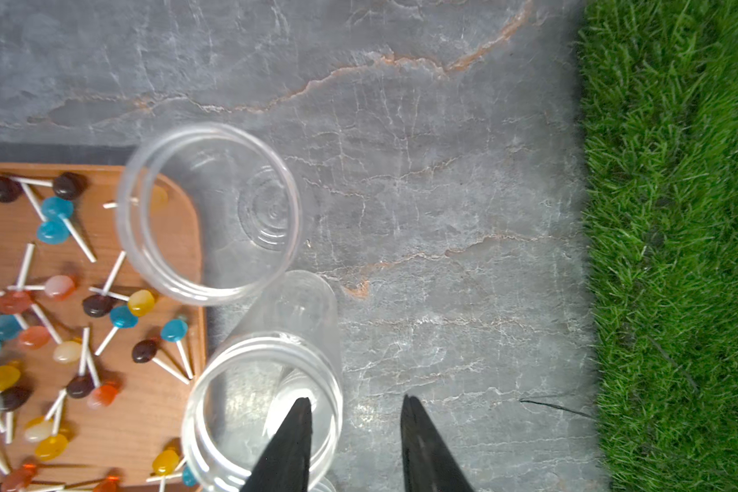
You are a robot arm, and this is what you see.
From the camera, how far is the tray seen at (x=123, y=434) in centimetres? Format: JSON
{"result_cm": 21.1}
how to center the jaws on the tray seen at (x=123, y=434)? left or right, up or down, how much
Measure in centimetres. Format: JSON Use signs: + is right and up.
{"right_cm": -16.5, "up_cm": -11.7}
